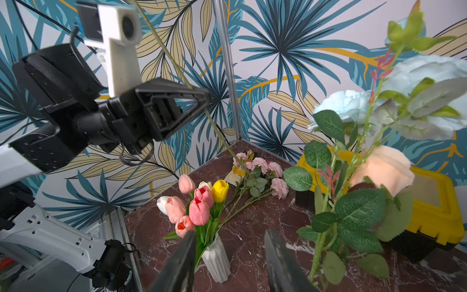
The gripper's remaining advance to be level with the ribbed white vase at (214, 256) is 18 cm.
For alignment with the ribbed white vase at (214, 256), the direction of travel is left.
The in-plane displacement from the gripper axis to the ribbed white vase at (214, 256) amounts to 4 cm to the left and 31 cm down.
